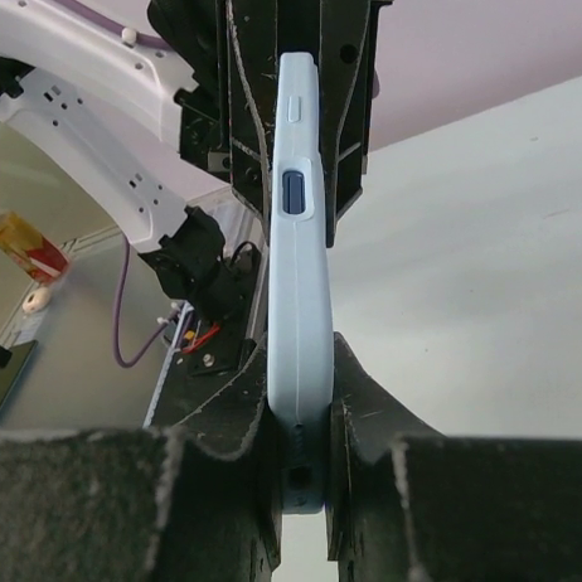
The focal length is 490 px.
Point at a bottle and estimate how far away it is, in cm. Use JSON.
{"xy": [24, 245], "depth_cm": 88.7}
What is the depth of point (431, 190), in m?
0.618
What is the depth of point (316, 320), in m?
0.098
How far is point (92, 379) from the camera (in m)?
0.670
